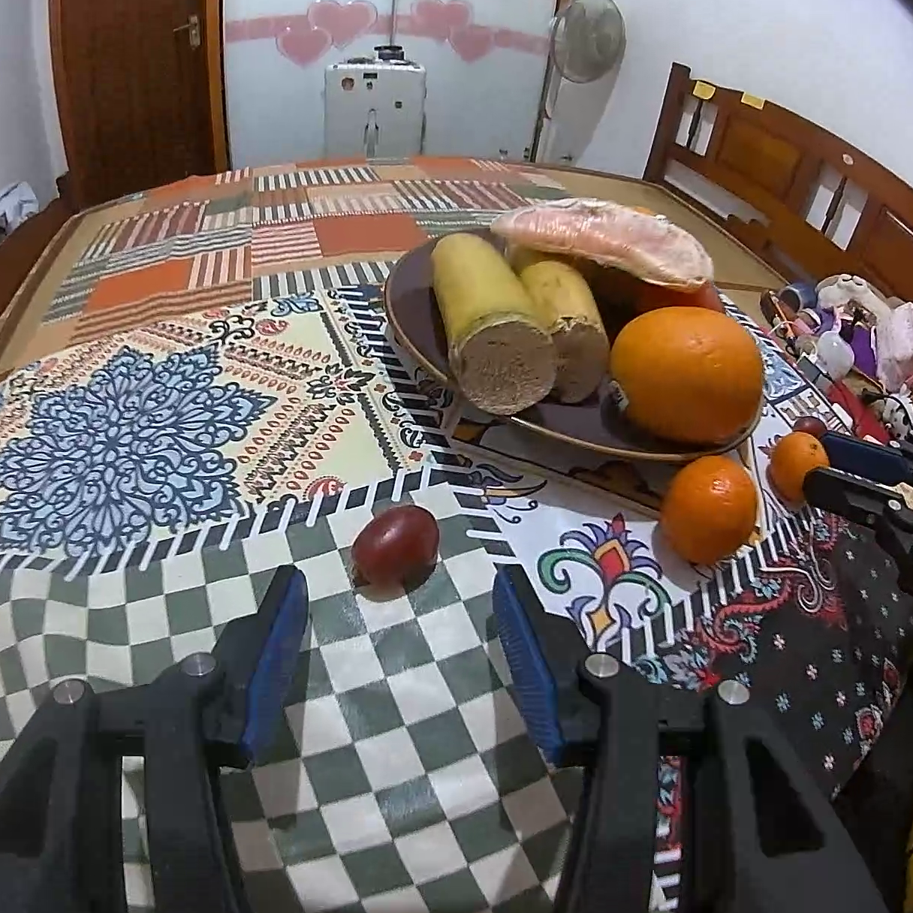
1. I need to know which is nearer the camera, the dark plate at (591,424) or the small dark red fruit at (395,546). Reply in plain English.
Looking at the dark plate at (591,424) and the small dark red fruit at (395,546), the camera sits closer to the small dark red fruit.
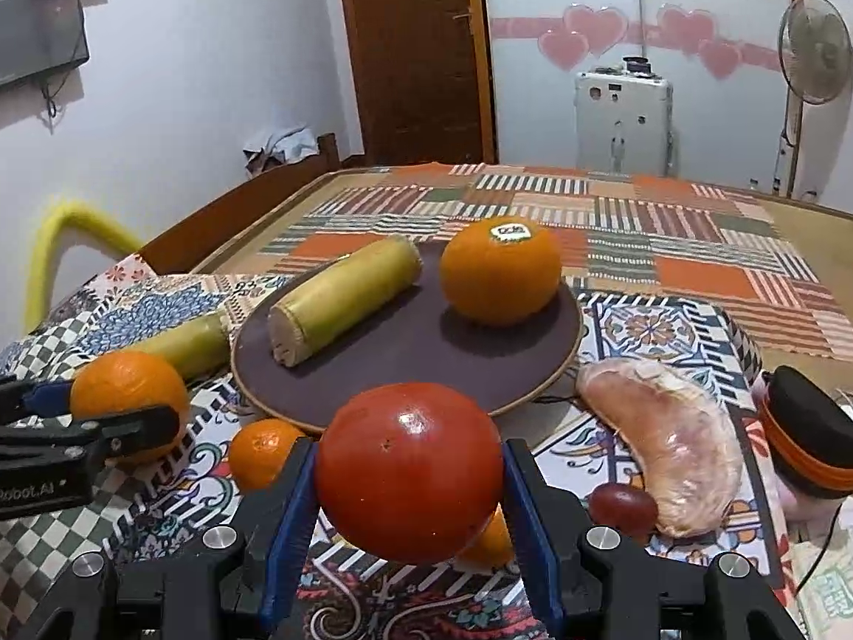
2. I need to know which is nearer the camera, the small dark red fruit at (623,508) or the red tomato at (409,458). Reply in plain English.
Looking at the small dark red fruit at (623,508) and the red tomato at (409,458), the camera sits closer to the red tomato.
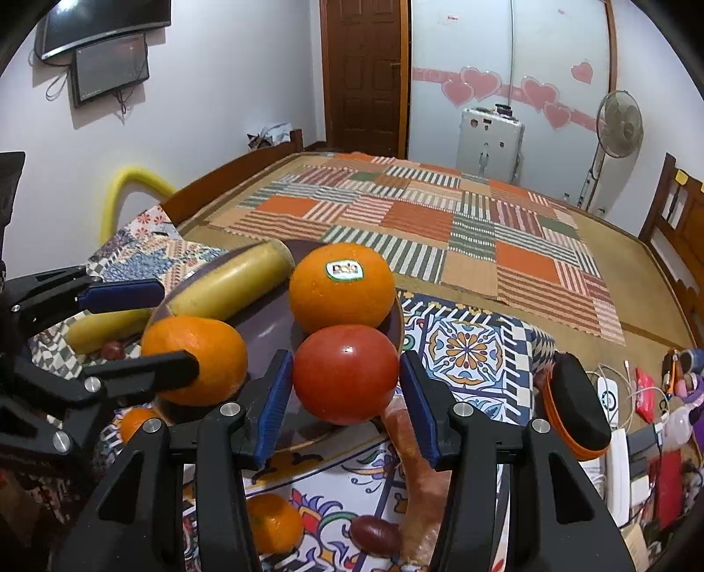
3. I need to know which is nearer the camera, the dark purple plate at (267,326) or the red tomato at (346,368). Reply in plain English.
Looking at the dark purple plate at (267,326) and the red tomato at (346,368), the camera sits closer to the red tomato.
